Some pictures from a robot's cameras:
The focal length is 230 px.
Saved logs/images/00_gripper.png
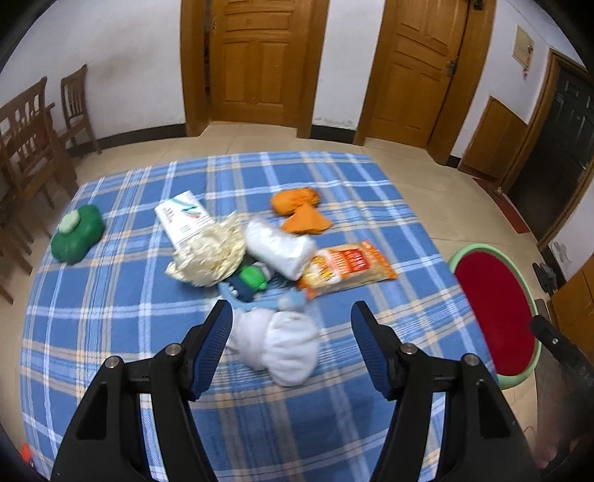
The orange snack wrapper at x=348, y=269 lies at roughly 19.9cm from the camera.
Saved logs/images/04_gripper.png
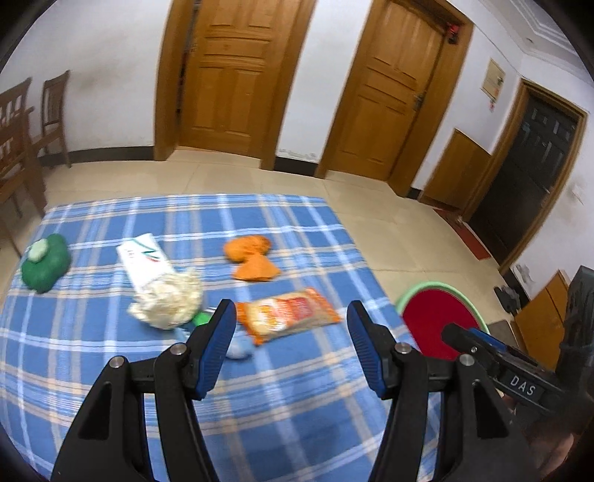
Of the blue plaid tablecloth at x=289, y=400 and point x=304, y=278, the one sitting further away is point x=304, y=278.
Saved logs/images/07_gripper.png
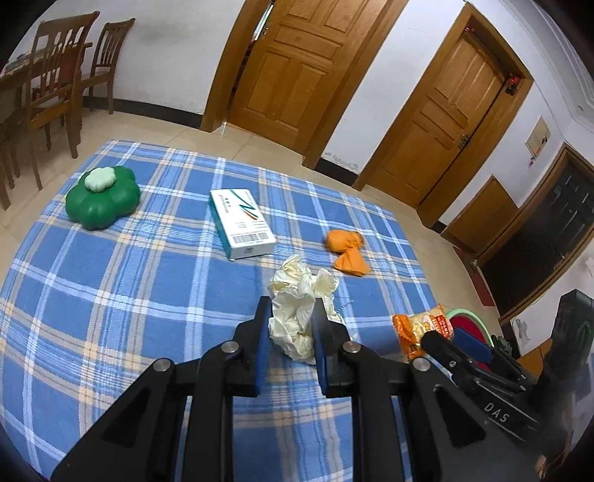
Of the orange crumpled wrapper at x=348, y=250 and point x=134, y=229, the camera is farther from the orange crumpled wrapper at x=348, y=250.
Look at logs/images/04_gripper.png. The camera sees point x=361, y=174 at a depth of 213.5cm.
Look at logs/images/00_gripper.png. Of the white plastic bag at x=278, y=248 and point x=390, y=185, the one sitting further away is point x=390, y=185.
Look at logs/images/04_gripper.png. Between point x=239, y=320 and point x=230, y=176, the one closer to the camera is point x=239, y=320.
